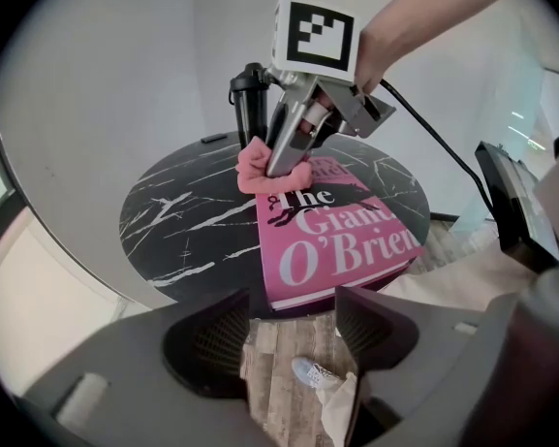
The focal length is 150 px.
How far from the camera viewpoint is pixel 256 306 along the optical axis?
11.8 centimetres

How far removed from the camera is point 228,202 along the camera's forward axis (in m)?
0.222

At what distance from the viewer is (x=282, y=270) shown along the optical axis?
0.360 ft

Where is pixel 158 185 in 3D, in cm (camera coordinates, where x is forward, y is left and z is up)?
(28.1, 28.0, 8.3)

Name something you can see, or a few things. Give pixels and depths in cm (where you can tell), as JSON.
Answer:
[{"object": "shoe", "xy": [317, 373]}, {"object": "black bottle", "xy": [248, 101], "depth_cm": 25.5}, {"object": "book", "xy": [334, 230], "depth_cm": 13.6}]

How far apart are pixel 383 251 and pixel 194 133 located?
1.247 meters

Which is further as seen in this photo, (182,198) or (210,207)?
(182,198)

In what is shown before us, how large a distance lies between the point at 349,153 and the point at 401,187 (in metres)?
0.191

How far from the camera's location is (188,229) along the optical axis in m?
0.184

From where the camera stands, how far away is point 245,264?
14.7cm

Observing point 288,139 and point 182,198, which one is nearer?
point 288,139

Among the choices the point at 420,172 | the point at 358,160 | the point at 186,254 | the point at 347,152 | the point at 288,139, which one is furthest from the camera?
the point at 420,172

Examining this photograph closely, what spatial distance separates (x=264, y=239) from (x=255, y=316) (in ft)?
0.222

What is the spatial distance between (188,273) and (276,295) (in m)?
0.103

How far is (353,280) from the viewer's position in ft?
0.329

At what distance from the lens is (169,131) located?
755 mm

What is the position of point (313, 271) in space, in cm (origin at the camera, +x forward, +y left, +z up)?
(10.8, -2.6, -3.7)

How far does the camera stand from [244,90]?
235 mm
